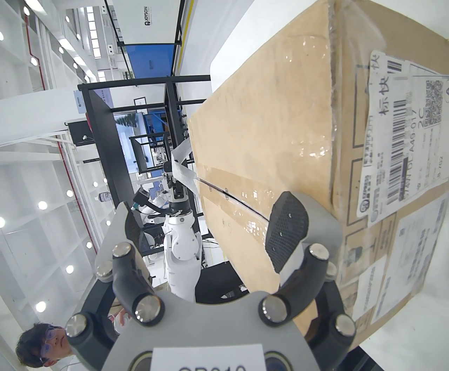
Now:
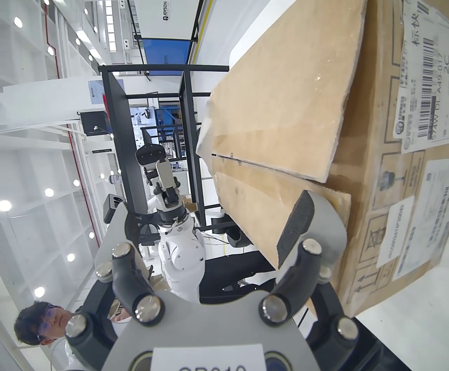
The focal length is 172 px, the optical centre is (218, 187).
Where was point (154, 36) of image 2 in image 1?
[137, 42]
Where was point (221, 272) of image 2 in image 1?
[219, 279]
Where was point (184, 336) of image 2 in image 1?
on the gripper
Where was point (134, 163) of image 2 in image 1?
[123, 175]
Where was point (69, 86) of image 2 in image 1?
[55, 97]
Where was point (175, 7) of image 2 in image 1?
[156, 12]
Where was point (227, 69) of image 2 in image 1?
[209, 79]
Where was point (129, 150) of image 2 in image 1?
[117, 164]
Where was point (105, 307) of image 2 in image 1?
on the gripper
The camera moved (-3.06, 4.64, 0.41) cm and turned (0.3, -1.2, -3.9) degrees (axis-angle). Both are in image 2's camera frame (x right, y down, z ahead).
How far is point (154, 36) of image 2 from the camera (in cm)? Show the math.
Same point in image 1: (137, 42)
Lens distortion: too large to triangulate
Depth by eye ≈ 258.2 cm
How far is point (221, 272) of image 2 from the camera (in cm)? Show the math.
Same point in image 1: (219, 279)
Lens distortion: small
With the camera's turn undone = (219, 279) rotated by (-0.3, 1.2, 3.9) degrees = (216, 280)
Disparity in y = 280 - 272 = 8 px, too small to triangulate
Depth by eye ≈ 87.3 cm
